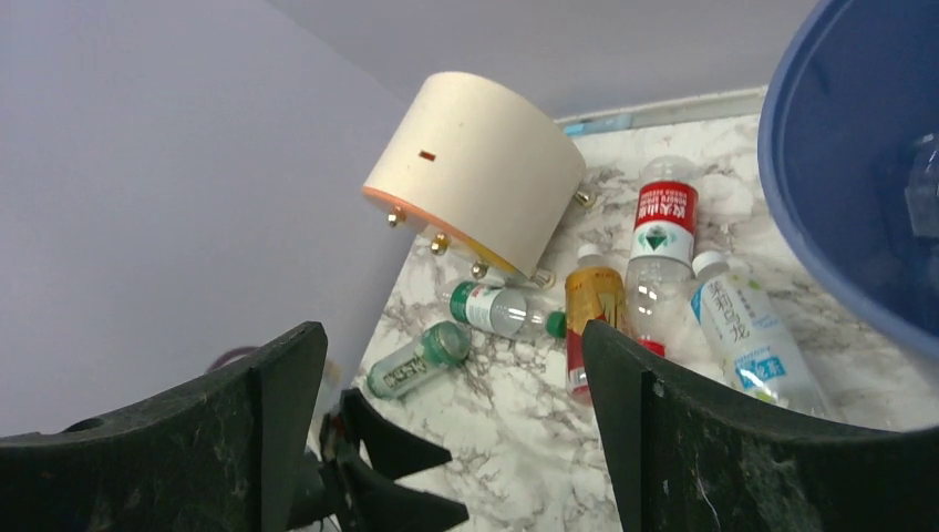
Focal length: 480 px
Question: Would a rightward sideways sweep of the gripper, in the camera's view, be the direction that could clip the white cap at pixel (709, 257)?
Answer: yes

Question: Scrolling through this picture from its lower end, which of the white cap at pixel (709, 257) or the white-labelled bottle at pixel (751, 340) do you come across first?
Answer: the white-labelled bottle

Question: Placing a thin print of this photo face up on a lightbox and looking down, which side would the white-labelled bottle at pixel (751, 340) appear on: right or left?
Answer: right

Question: If you swept your gaze across the photo from one side edge to the other, which edge, right or left, should you start from to reach the white-labelled bottle at pixel (751, 340) as early as possible?
Answer: right

